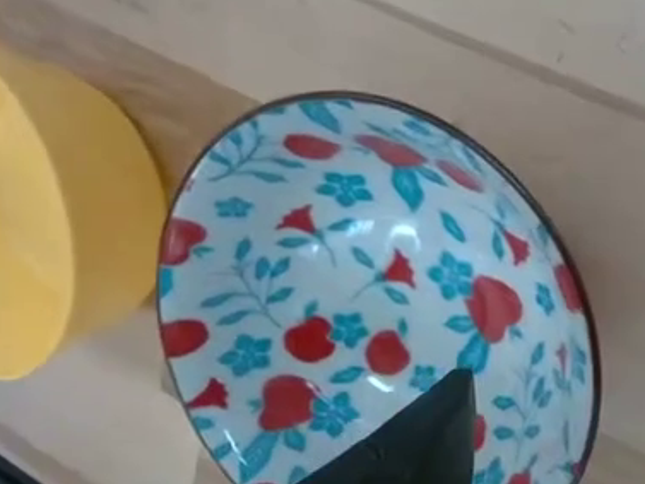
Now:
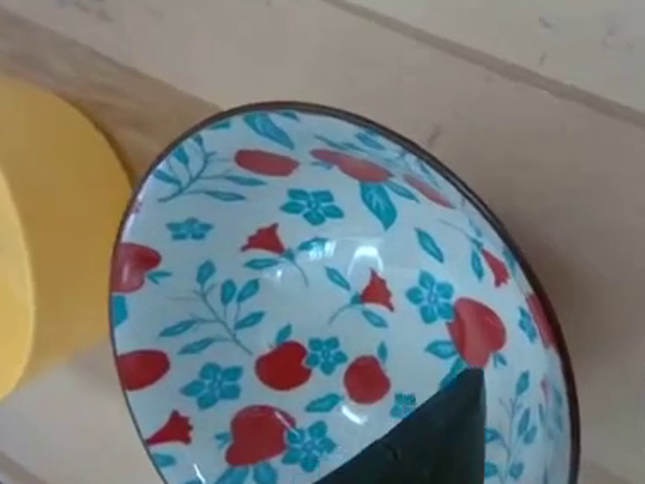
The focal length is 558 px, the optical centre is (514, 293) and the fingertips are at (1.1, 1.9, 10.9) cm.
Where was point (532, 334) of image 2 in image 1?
[549, 307]
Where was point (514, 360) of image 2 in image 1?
[529, 332]
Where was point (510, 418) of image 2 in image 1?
[525, 386]
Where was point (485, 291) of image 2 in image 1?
[504, 270]
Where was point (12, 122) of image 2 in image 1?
[54, 106]
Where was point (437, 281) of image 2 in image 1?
[457, 260]
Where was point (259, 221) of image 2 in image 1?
[294, 202]
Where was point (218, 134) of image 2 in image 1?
[273, 119]
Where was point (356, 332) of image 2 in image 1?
[378, 308]
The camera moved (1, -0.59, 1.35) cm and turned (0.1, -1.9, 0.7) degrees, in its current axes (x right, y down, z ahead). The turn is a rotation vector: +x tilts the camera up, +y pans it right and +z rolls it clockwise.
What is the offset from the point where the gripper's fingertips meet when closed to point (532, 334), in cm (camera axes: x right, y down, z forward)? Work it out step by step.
Match in image 1: (549, 307)
Lens distortion: small
Corrected for the turn = (549, 307) rotated by (-0.1, 1.9, -0.7) degrees = (568, 307)
Parallax in x = 568 - 532 = 36 px
Pixels from centre = 568 - 514 = 54 px
Depth = (focal length * move right - pixels from centre * move ahead) / parallax = (558 * 1 - 54 * 1.35) / 36 = (558 - 72.9) / 36 = 485.1 / 36 = 13.5 cm
Right of the camera = (x - centre x) * depth / focal length = (532 - 514) * 13.5 / 558 = 0.4 cm
Down from the camera = (y - centre y) * depth / focal length = (334 - 293) * 13.5 / 558 = 1.0 cm
Offset = (right, down, depth) - fingertips = (0.4, 1.0, 13.5) - (1.1, 1.9, 10.9) = (-0.7, -0.9, 2.6) cm
Between the fingers? no
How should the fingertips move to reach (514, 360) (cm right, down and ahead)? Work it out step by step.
Match in image 1: (529, 332)
Lens distortion: small
Corrected for the turn = (529, 332) rotated by (-0.1, 1.9, -0.7) degrees = (548, 333)
Parallax in x = 548 - 514 = 34 px
Pixels from centre = 548 - 514 = 34 px
Depth = (focal length * move right - pixels from centre * move ahead) / parallax = (558 * 1 - 34 * 1.35) / 34 = (558 - 45.9) / 34 = 512.1 / 34 = 15.1 cm
Right of the camera = (x - centre x) * depth / focal length = (514 - 514) * 15.1 / 558 = 0.0 cm
Down from the camera = (y - centre y) * depth / focal length = (360 - 293) * 15.1 / 558 = 1.8 cm
Offset = (right, down, depth) - fingertips = (0.0, 1.8, 15.1) - (1.1, 1.9, 10.9) = (-1.1, -0.1, 4.2) cm
Between the fingers? no
